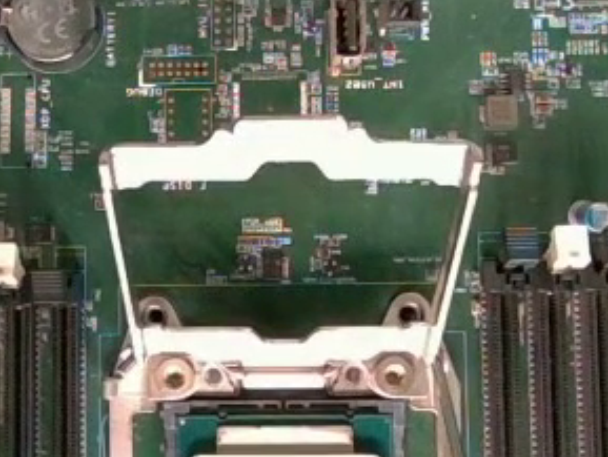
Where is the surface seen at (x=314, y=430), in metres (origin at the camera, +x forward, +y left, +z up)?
(0.177, -0.002, -0.042)

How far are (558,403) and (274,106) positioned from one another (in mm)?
88

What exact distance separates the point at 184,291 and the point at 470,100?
0.076 m

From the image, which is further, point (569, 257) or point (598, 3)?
point (598, 3)

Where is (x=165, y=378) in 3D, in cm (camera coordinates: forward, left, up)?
(17.6, 3.0, -3.2)

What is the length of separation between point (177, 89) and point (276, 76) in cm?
2.2

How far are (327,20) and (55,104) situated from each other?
6.4 cm

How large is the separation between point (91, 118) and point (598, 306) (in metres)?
0.117

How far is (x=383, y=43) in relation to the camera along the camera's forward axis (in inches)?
7.39

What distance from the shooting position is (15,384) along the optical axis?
17.7 cm

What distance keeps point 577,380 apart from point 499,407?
0.68 inches

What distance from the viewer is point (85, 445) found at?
17.9 centimetres

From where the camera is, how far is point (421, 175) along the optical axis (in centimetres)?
13.7

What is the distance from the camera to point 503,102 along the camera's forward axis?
18.7 cm

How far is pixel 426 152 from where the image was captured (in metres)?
0.134

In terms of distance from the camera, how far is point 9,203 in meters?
0.182

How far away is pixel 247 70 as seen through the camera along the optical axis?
18.6 centimetres

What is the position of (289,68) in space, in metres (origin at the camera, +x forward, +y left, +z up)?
(0.186, 0.003, 0.036)

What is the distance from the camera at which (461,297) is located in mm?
187
